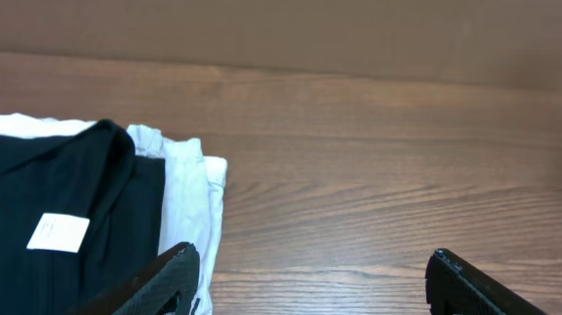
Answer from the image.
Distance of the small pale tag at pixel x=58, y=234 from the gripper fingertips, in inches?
9.8 inches
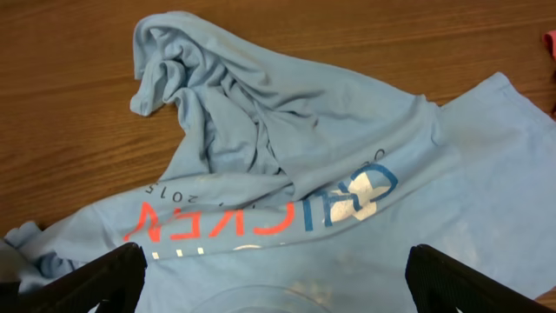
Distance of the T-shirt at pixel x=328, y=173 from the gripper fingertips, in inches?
9.3 inches
